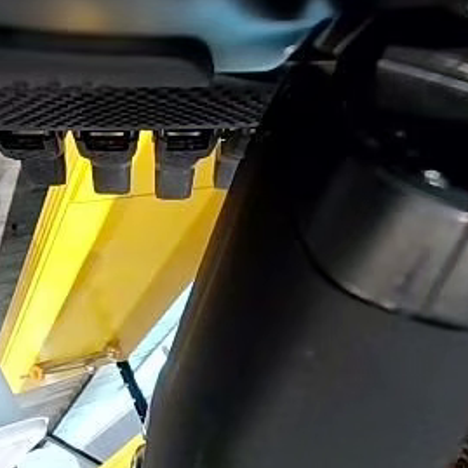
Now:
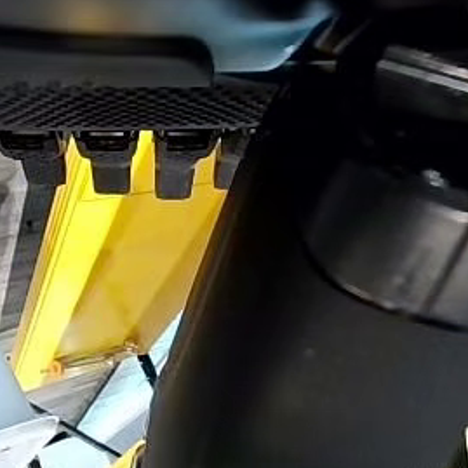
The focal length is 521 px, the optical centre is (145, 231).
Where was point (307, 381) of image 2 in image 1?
on the gripper
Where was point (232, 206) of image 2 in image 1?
on the gripper
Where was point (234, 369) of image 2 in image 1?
on the gripper
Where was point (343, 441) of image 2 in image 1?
on the gripper
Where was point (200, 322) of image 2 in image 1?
on the gripper
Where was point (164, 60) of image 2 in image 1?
on the gripper
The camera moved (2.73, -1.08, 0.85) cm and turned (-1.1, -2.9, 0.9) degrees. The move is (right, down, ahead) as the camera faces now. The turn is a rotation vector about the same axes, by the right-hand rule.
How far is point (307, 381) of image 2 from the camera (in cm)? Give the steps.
Match in image 1: it moves with the camera, so can't triangulate
Estimated depth ~ 6.5 cm
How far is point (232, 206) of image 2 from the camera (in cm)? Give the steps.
Match in image 1: it moves with the camera, so can't triangulate
Estimated depth ~ 7.3 cm
